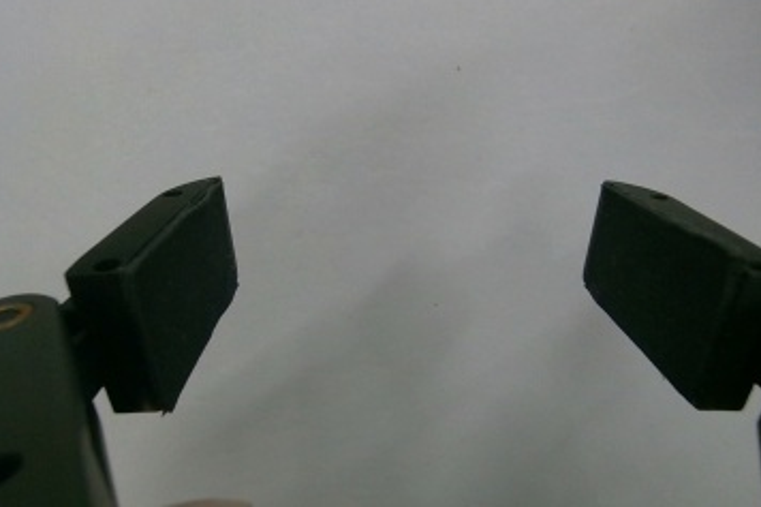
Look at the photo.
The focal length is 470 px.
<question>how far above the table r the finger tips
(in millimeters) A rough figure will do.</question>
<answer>The tool tip's height over the table is 35mm.</answer>
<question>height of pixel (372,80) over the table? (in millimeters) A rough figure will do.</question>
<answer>Relative to the table, the height of pixel (372,80) is 0mm.</answer>
